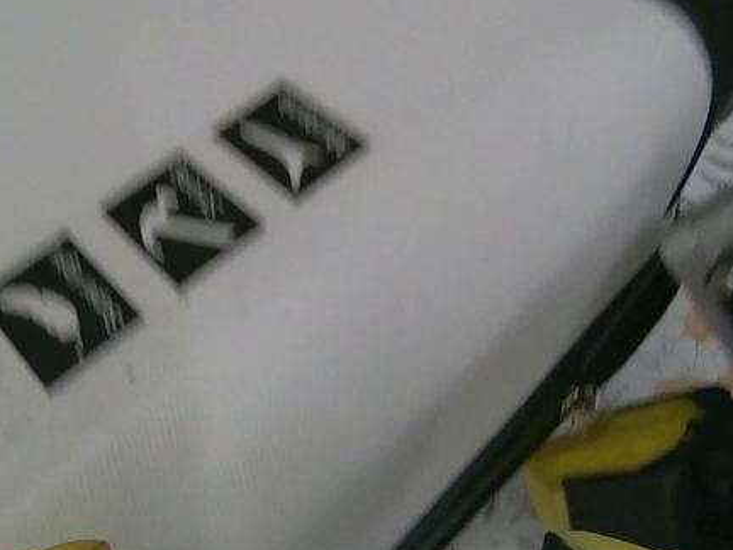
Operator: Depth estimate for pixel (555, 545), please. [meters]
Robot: 0.088 meters
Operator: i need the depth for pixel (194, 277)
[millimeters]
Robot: 116 millimeters
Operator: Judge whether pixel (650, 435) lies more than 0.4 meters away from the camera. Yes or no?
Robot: No
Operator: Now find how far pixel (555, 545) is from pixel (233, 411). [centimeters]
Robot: 5.3 centimeters
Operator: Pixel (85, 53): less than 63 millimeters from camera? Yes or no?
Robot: No
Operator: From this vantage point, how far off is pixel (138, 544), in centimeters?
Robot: 9.8 centimeters
